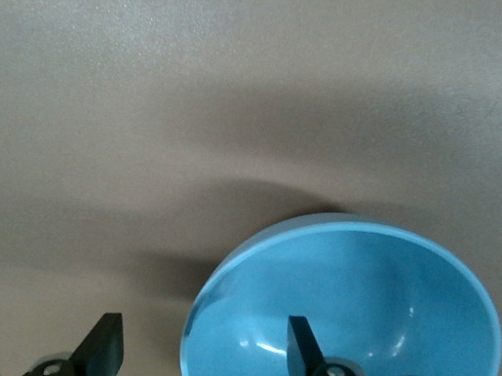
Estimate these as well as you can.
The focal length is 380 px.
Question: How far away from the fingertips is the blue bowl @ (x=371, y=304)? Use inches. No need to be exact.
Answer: 4

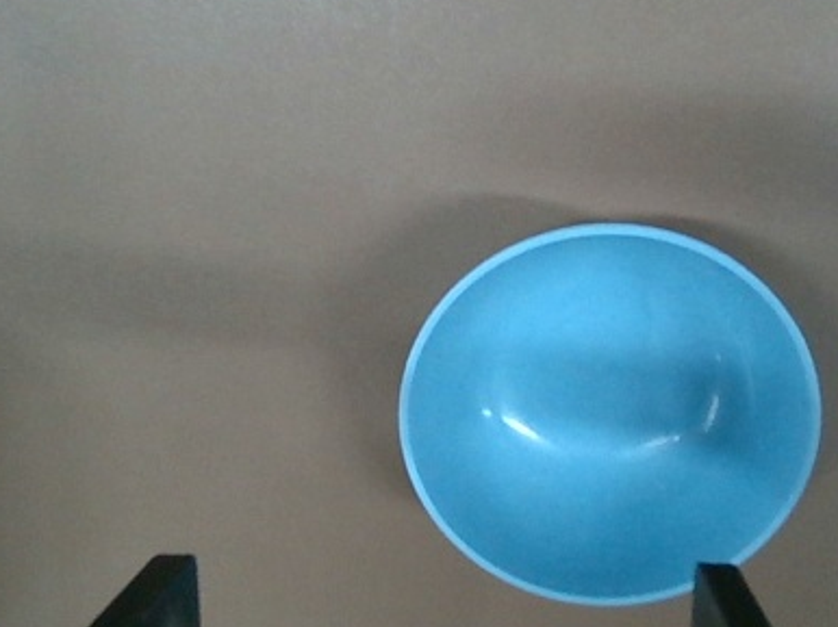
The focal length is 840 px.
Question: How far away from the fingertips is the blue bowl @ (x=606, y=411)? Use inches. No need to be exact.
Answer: 7

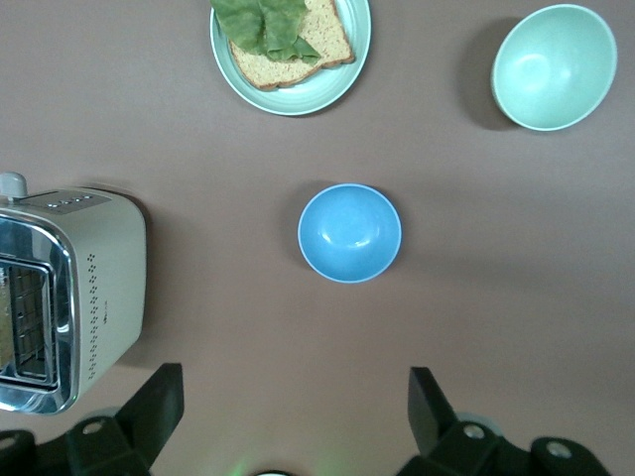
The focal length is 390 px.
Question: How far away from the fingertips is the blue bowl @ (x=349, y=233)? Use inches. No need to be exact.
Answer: 16

